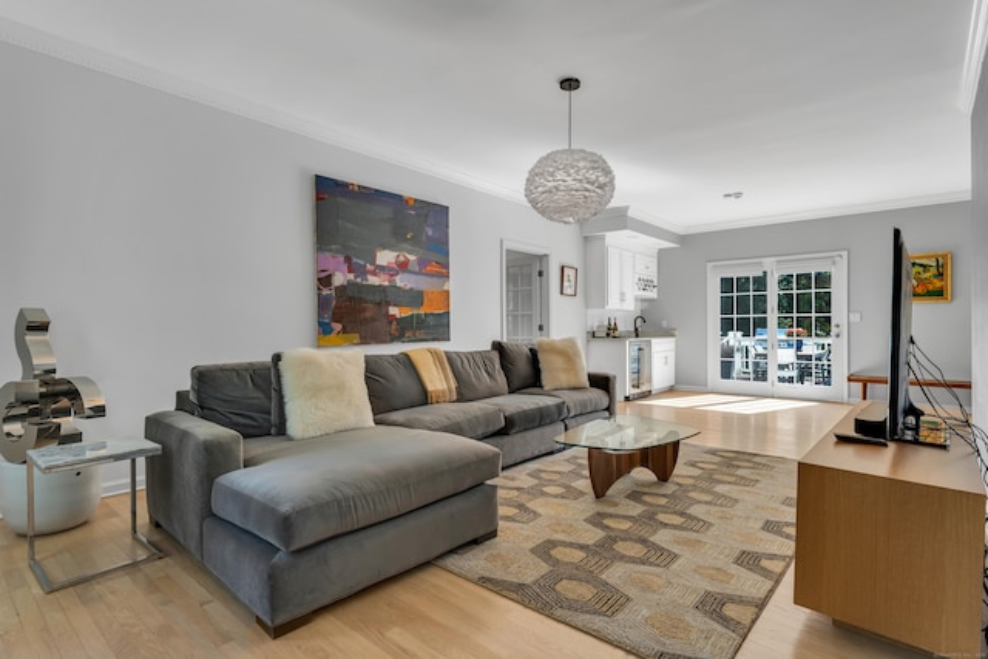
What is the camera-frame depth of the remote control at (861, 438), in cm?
195.2
